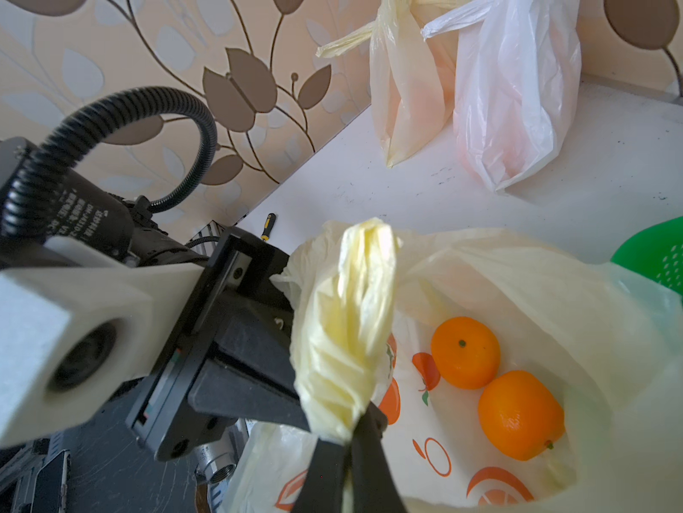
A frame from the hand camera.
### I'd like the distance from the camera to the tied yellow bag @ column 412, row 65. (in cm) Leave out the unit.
46.0

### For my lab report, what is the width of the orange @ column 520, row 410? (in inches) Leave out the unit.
2.7

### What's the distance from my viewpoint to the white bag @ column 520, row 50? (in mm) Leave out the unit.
335

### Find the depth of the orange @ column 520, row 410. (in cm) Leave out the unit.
25.9

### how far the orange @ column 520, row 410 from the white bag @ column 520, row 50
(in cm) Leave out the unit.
36.4

